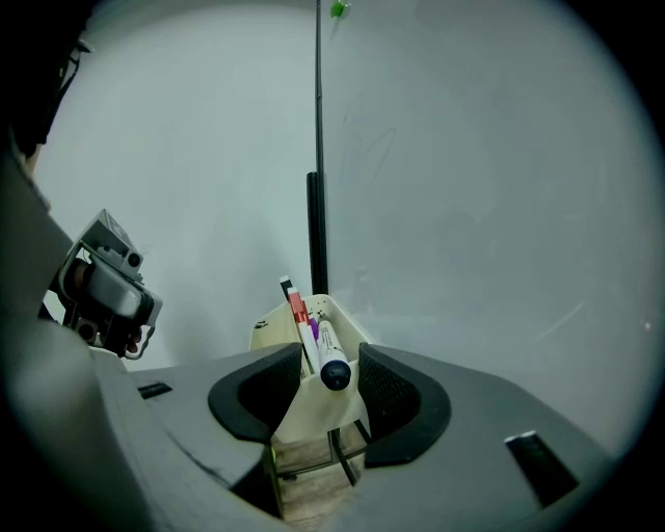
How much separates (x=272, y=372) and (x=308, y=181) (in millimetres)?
220

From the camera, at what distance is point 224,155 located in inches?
18.20

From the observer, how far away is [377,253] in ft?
0.318

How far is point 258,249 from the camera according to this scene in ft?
1.889

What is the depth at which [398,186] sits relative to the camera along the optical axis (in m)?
0.072

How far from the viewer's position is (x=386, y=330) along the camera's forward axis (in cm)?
9.4

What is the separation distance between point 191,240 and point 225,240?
140 millimetres

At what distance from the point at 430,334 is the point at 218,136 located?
32.24 inches

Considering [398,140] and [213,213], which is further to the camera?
[213,213]

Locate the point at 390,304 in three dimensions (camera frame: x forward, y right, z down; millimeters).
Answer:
(89, 34, 25)

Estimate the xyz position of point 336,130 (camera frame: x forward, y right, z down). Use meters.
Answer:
(0.132, 0.003, -0.136)

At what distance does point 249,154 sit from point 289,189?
21.6 cm

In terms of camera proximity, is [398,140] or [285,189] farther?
[285,189]

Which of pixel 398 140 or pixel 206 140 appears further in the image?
pixel 206 140

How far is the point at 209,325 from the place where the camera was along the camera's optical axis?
1.771 feet

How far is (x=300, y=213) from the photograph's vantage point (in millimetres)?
612

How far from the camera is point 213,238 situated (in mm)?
505
